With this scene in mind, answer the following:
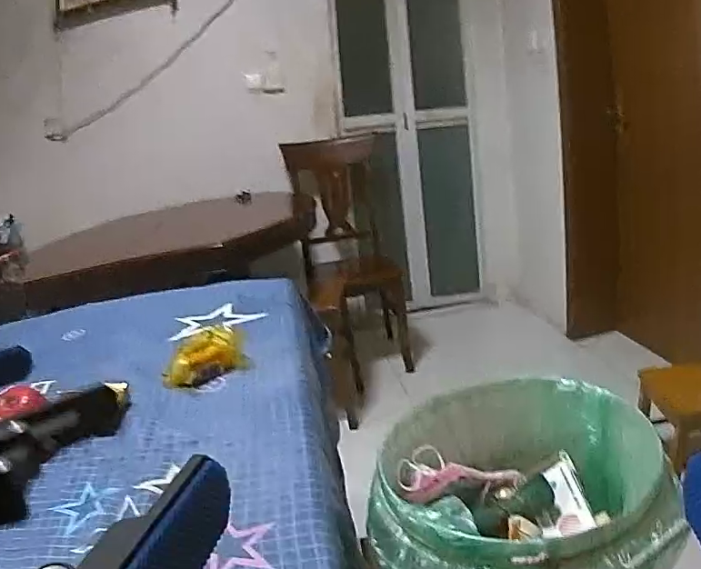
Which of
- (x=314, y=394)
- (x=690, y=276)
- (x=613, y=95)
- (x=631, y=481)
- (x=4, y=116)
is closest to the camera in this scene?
(x=631, y=481)

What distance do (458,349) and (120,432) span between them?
6.335 ft

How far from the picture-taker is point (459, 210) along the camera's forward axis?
2.72 m

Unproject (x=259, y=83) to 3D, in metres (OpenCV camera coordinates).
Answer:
(-0.437, -0.900, 2.391)

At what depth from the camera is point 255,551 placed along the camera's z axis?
1.110 ft

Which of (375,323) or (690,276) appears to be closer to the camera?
(690,276)

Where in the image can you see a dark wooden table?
(163,243)

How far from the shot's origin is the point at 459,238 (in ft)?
9.06

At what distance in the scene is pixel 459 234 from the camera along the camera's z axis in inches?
108.50

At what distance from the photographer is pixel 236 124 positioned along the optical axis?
2.42m

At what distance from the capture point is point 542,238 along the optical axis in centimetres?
239.1

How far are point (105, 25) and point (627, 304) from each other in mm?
2638

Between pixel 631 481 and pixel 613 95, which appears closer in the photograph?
pixel 631 481

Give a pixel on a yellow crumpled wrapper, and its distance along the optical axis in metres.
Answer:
(205, 356), 0.618 metres

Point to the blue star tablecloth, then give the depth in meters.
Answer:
(264, 433), 0.491 meters

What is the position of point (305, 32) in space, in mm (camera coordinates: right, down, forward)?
(-245, -1138, 2355)

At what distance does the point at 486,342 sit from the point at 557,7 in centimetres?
143.4

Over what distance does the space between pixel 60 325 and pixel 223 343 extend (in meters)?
0.46

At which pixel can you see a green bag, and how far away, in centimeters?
(517, 561), 30.4 centimeters

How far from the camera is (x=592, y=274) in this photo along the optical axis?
7.078ft

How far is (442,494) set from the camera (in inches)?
17.39
